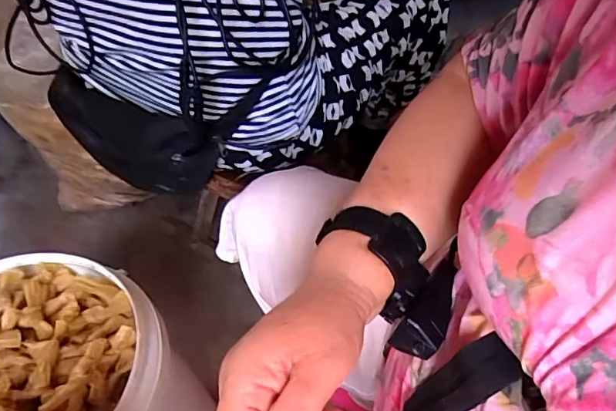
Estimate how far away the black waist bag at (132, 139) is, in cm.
64.7
